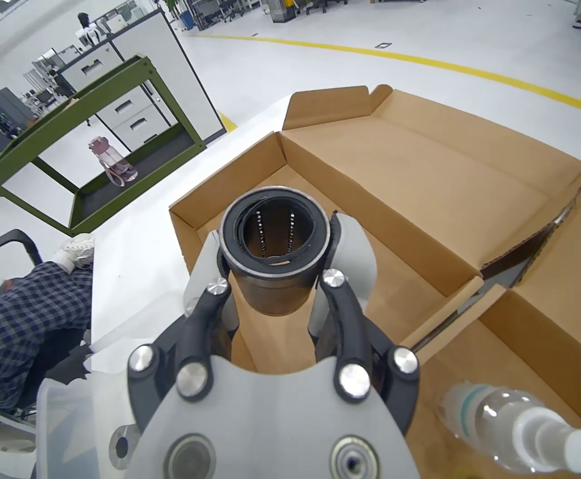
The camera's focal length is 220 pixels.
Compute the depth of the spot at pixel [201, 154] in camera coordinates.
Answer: ~51.7 centimeters.
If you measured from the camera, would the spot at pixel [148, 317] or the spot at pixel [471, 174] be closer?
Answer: The spot at pixel [148, 317].
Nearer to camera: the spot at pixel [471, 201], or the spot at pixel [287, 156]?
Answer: The spot at pixel [471, 201].
